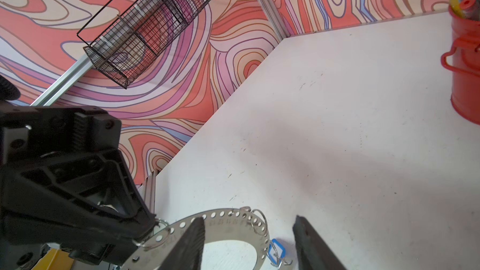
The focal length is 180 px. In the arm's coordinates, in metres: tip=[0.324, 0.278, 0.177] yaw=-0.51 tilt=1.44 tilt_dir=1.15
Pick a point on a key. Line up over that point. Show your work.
Key: at (284, 268)
Spot straight below the gripper: below the image
Error right in the image ~ -0.053 m
Error up in the image ~ 0.033 m
Image right, in the arm's axes = (cos(yaw), sin(yaw)) = (cos(-0.51), sin(-0.51)) = (0.873, -0.488)
Image up, in the arm's axes = (-sin(yaw), cos(yaw)) = (0.488, 0.873)
Move = error right * image right + error up * image up = -0.053 * (0.873, -0.488) + 0.033 * (0.488, 0.873) = (-0.030, 0.055) m
Goal = tip + move = (0.324, 0.278) + (-0.030, 0.055) = (0.294, 0.333) m
Length of the move = sqrt((-0.030)**2 + 0.055**2) = 0.063 m
Lined up already (within 0.02 m)? 0.063 >= 0.02, so no
